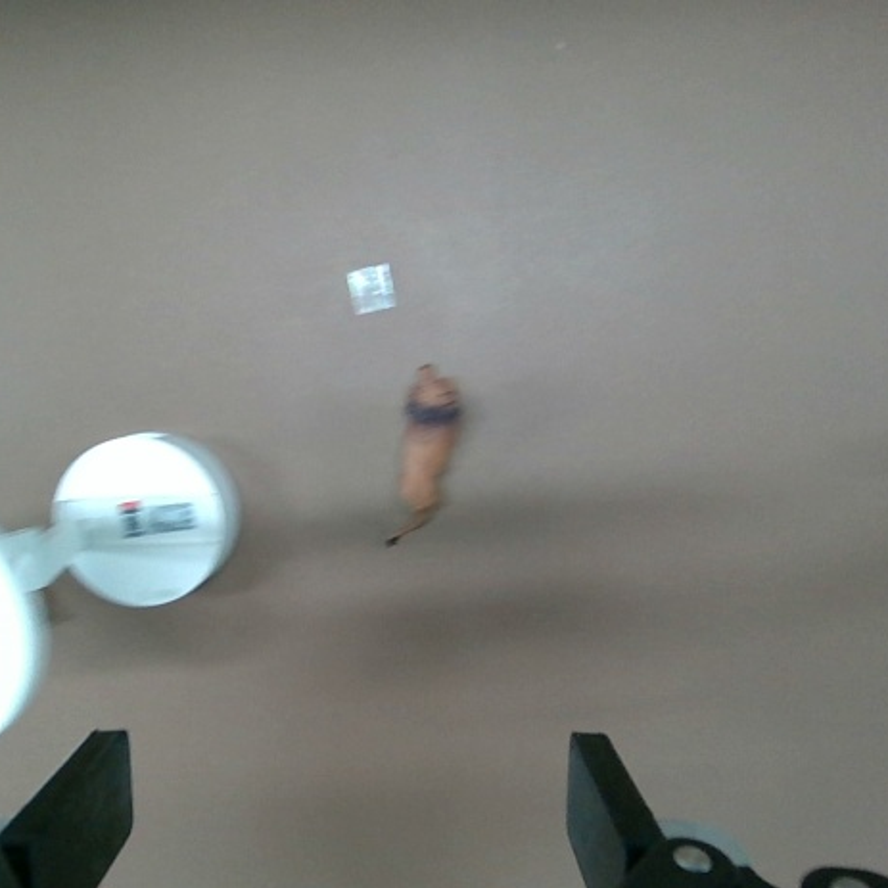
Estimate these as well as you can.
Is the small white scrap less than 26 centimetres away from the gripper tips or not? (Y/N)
N
